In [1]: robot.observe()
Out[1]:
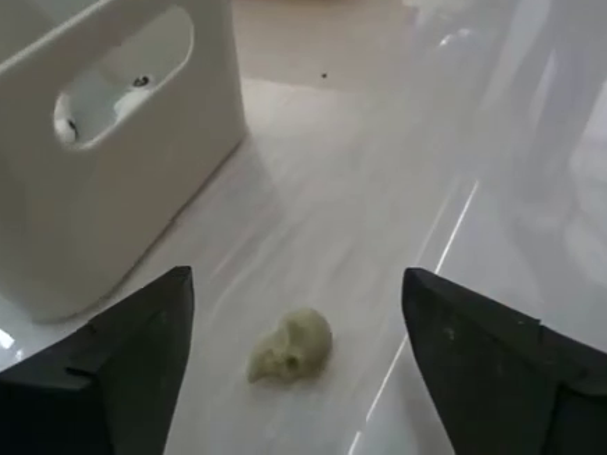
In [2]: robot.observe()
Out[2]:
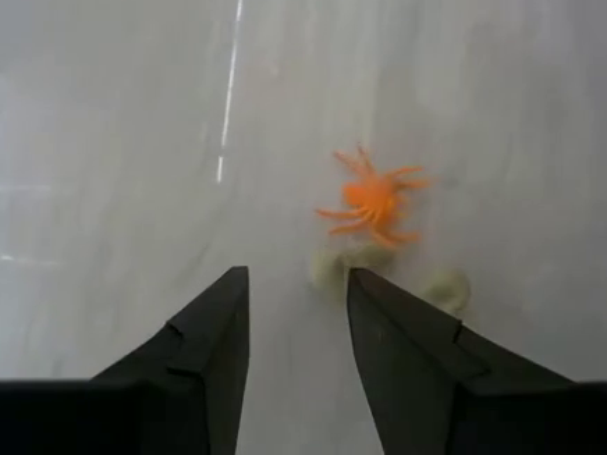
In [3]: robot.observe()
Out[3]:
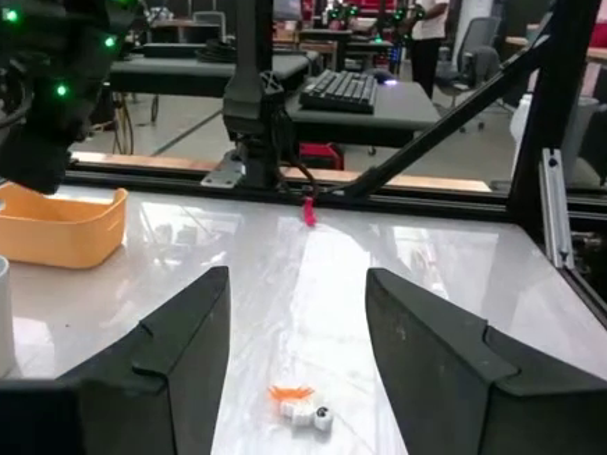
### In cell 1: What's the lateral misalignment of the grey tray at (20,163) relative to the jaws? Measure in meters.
0.067 m left

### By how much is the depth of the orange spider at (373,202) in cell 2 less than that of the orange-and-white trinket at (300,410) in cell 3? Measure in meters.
0.159 m

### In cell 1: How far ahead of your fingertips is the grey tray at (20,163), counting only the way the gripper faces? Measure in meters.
0.008 m

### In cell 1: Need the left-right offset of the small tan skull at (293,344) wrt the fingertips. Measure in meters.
0.001 m left

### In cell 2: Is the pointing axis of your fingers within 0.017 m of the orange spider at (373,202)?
no

